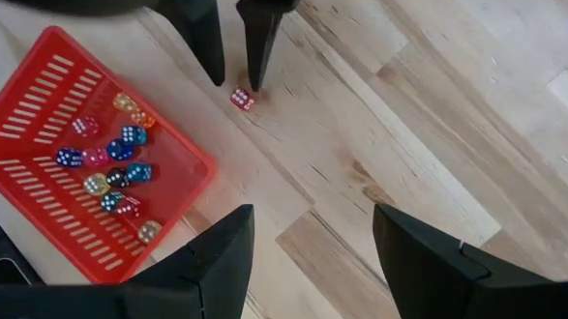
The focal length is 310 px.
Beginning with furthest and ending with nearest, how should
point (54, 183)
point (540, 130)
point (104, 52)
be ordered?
1. point (104, 52)
2. point (54, 183)
3. point (540, 130)

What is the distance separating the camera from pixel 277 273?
0.809ft

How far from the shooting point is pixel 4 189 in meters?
0.215

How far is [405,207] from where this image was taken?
0.761ft

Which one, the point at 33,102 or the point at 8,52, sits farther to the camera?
the point at 8,52

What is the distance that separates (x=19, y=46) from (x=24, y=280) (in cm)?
20.4

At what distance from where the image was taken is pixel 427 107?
23.0cm

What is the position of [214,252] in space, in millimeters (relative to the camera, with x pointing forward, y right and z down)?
(71, -16, 21)

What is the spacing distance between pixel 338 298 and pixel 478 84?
189 millimetres

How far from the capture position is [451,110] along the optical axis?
22.7cm

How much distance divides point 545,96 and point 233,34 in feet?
0.768

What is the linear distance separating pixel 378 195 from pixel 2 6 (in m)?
0.365

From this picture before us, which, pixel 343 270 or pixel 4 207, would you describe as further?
pixel 4 207

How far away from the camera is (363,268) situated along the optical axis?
0.776 feet

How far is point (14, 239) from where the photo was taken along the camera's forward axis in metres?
0.282

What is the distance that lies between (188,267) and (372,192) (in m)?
0.192

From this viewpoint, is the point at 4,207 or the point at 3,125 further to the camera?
the point at 4,207

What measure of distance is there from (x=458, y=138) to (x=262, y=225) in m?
0.160

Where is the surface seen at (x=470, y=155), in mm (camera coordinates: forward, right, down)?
(225, 136, -3)

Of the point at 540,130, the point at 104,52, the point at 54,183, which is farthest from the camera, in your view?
the point at 104,52

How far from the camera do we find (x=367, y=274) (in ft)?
0.774

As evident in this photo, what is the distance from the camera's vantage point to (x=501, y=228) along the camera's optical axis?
0.222m

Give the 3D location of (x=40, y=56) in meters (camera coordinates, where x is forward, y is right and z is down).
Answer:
(0.217, -0.167, -0.071)
